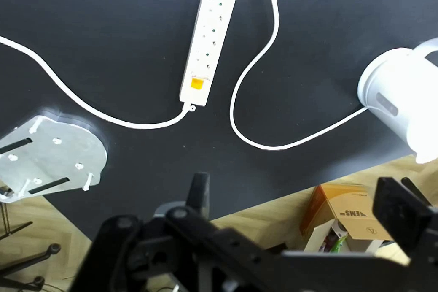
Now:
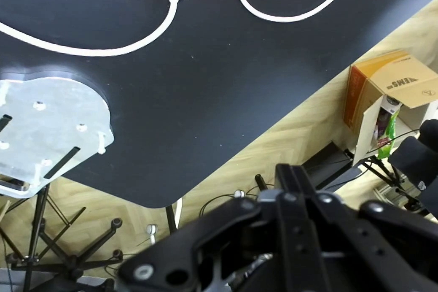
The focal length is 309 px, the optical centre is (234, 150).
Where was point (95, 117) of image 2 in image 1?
[93, 162]
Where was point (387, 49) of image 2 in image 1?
[351, 181]
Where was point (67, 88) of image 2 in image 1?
[84, 136]
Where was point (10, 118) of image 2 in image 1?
[30, 141]
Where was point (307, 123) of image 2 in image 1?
[267, 218]
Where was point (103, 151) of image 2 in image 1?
[86, 188]
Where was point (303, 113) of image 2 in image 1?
[266, 208]
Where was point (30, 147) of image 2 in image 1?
[31, 166]
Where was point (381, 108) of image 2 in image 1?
[331, 229]
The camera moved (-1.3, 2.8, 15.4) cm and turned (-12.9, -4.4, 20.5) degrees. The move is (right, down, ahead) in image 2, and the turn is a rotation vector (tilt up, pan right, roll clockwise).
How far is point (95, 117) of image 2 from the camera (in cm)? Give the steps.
In image 1: (93, 162)
Lens distortion: small
Without the rotation = (93, 162) rotated by (12.9, 4.4, -20.5) degrees = (121, 137)
Disparity in x = 121 − 95 = 26 px
Pixels from centre = 121 − 234 = -113 px
Depth = (focal length × move right − pixels from centre × move ahead) / disparity = (309 × (-1.3) − (-113) × 15.4) / 26 = (-401.7 − (-1740.2)) / 26 = 1338.5 / 26 = 51.5 cm
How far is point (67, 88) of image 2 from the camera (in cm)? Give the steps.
In image 1: (84, 136)
Lens distortion: small
Without the rotation = (84, 136) rotated by (12.9, 4.4, -20.5) degrees = (102, 117)
Disparity in x = 102 − 67 = 35 px
Pixels from centre = 102 − 234 = -132 px
Depth = (focal length × move right − pixels from centre × move ahead) / disparity = (309 × (-1.3) − (-132) × 15.4) / 35 = (-401.7 − (-2032.8)) / 35 = 1631.1 / 35 = 46.6 cm
